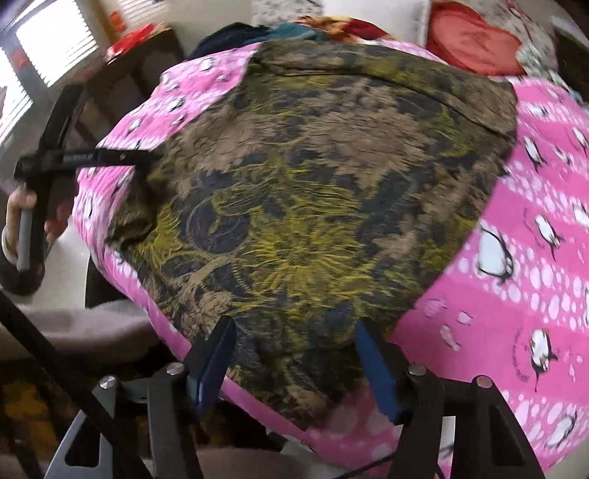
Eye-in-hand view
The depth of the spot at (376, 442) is 0.11 meters.
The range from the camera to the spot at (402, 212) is 0.17 meters.
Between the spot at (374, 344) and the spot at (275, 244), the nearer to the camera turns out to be the spot at (374, 344).
